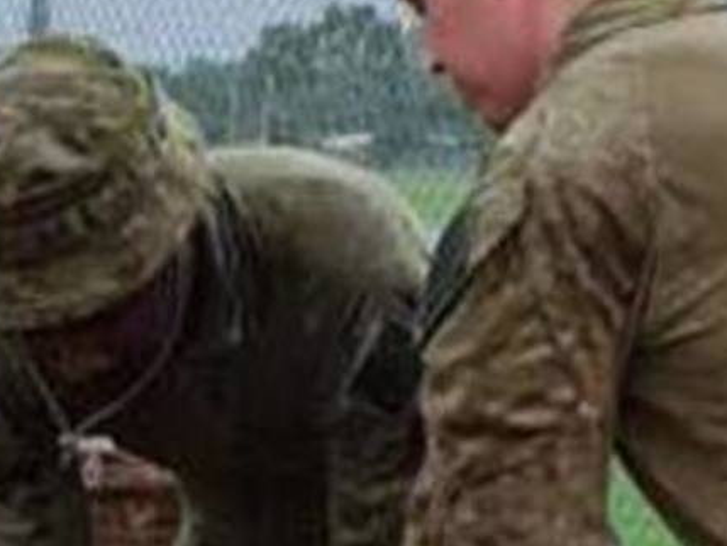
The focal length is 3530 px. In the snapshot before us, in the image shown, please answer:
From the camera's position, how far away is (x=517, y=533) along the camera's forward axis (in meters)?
2.59

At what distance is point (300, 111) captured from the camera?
6458mm

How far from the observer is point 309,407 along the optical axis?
12.1 ft

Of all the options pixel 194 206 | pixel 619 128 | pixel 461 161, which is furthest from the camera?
pixel 461 161

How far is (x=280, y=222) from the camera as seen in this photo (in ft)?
12.0

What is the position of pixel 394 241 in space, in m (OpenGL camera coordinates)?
(0.03, 0.03, -3.68)

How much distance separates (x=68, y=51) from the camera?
11.3ft

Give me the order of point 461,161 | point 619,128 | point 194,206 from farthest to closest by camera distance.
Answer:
point 461,161, point 194,206, point 619,128

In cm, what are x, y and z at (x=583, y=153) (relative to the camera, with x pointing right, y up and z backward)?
(16, 9, -256)

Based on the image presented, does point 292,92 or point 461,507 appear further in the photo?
point 292,92

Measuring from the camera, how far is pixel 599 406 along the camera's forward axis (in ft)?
8.48

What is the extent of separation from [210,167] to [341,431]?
304mm

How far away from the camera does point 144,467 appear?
5.15 meters

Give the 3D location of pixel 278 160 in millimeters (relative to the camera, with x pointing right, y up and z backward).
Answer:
(-90, 120, -3746)

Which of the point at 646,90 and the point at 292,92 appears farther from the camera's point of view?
the point at 292,92

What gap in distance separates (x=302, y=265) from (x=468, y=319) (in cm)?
106

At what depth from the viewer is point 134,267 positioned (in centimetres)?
336

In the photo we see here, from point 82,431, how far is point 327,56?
265 cm

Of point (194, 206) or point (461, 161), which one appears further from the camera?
point (461, 161)

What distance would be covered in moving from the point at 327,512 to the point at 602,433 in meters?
1.20

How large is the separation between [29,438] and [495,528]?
1.32 meters

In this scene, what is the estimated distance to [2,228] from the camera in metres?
3.34

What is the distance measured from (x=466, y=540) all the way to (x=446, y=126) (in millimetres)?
3622
